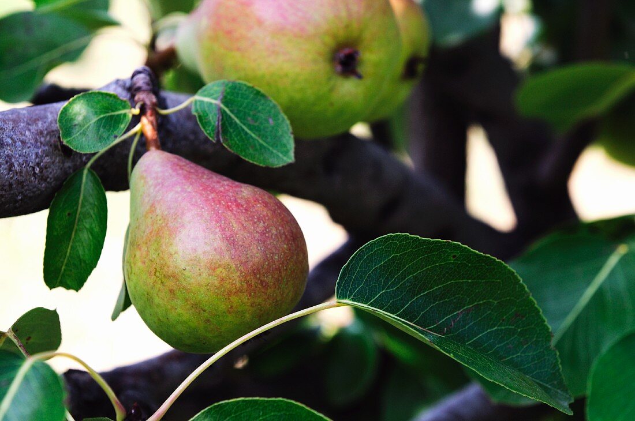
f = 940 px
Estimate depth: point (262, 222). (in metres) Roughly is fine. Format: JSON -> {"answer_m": 0.29}
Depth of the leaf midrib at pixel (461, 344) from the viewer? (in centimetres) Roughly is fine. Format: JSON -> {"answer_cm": 30}
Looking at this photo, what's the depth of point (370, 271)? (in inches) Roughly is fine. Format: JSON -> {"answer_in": 12}
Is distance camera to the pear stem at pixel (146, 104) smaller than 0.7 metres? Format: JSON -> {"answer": true}
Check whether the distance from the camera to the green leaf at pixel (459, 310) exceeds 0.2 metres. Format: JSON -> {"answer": true}
